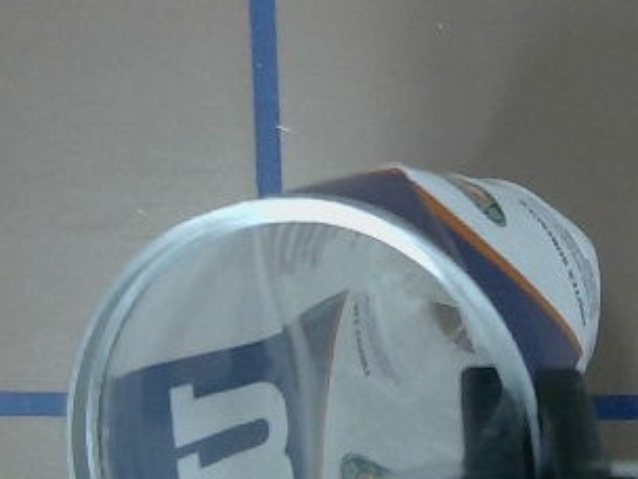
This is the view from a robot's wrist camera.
> Depth-wise, how much farther is the spot at pixel (338, 91) than the spot at pixel (273, 204)? Use a full sentence.
The camera's distance to the spot at pixel (338, 91) is greater than its distance to the spot at pixel (273, 204) by 19.4 cm.
> Depth-wise, how much farther is the spot at pixel (24, 398) than the spot at pixel (578, 276)? Use a full sentence.
The camera's distance to the spot at pixel (24, 398) is greater than its distance to the spot at pixel (578, 276) by 19.0 cm.
> Depth-wise, how much farther is the spot at pixel (51, 322) than the spot at pixel (481, 393)? Use a full sentence.
The camera's distance to the spot at pixel (51, 322) is greater than its distance to the spot at pixel (481, 393) by 25.0 cm.
> Distance, the spot at pixel (24, 398) to the spot at pixel (273, 204)? Use a full sentence.
The segment joining the spot at pixel (24, 398) and the spot at pixel (273, 204) has a length of 26.7 cm.
> Need depth of the spot at pixel (397, 53) from the camera. Use a full sentence.
Seen from the camera, the spot at pixel (397, 53) lies at a depth of 36.5 cm.
> Estimate the true distance between the spot at pixel (481, 393) and the spot at pixel (51, 322). Use a full sentence.
Taking depth into account, the spot at pixel (481, 393) and the spot at pixel (51, 322) are 28.1 cm apart.
> Say how far the spot at pixel (338, 91) is from the spot at pixel (397, 53). Use a full sentence.
Taking depth into account, the spot at pixel (338, 91) and the spot at pixel (397, 53) are 2.6 cm apart.
